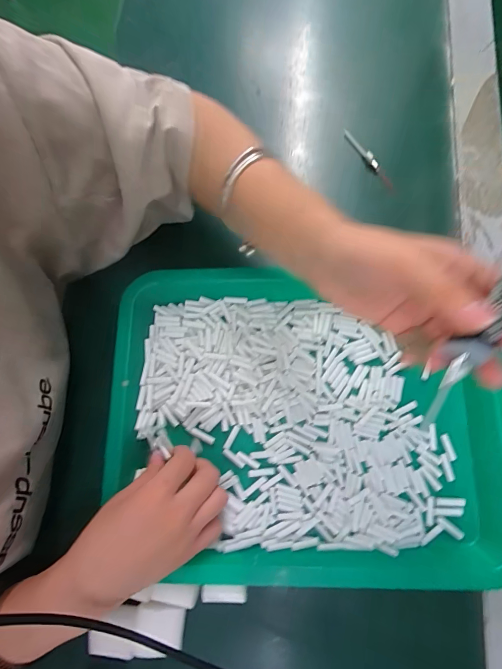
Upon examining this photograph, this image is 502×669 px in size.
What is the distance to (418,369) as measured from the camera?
0.296 m

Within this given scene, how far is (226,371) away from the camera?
12.45 inches

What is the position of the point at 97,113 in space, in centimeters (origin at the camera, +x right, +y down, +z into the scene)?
(-10.0, -14.2, 25.5)

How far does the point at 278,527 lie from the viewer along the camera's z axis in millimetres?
264

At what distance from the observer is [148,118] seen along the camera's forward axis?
0.266 meters

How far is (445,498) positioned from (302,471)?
0.121m

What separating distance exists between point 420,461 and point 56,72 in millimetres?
377

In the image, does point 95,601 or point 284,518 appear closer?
point 95,601

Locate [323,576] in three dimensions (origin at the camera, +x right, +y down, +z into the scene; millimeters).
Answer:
(56, 186, 233)

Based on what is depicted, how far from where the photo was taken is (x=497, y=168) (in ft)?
1.227

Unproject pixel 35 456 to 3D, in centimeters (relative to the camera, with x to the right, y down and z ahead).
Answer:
(-16.2, 9.4, 25.5)

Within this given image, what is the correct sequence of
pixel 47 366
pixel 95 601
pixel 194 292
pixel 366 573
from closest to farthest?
1. pixel 95 601
2. pixel 366 573
3. pixel 47 366
4. pixel 194 292

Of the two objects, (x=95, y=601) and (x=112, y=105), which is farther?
(x=112, y=105)

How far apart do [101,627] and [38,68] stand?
1.120 feet

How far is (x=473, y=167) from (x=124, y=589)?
1.648 ft

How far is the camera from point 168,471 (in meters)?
0.242

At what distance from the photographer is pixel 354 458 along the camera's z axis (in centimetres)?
27.7

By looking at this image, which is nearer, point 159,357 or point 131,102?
point 131,102

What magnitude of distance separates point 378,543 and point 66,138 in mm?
365

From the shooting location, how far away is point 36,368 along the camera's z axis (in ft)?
0.887

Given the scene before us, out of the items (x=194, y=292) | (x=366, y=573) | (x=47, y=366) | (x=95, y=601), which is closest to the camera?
(x=95, y=601)

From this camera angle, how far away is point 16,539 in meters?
0.227
